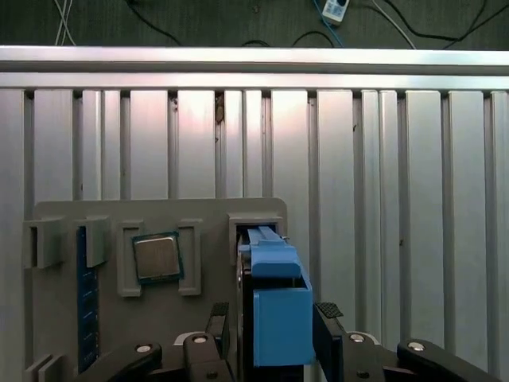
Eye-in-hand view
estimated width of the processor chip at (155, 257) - 0.035 meters.
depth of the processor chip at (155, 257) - 0.244 meters.
